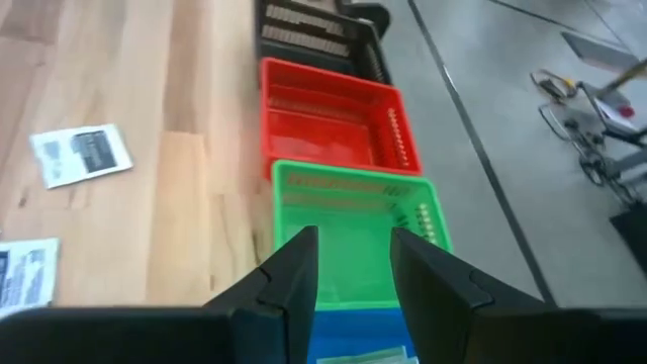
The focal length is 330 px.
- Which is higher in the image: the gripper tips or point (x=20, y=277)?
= the gripper tips
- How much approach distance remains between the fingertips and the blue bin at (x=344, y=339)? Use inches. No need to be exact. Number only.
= 4
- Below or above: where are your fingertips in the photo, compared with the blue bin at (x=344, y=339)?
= above
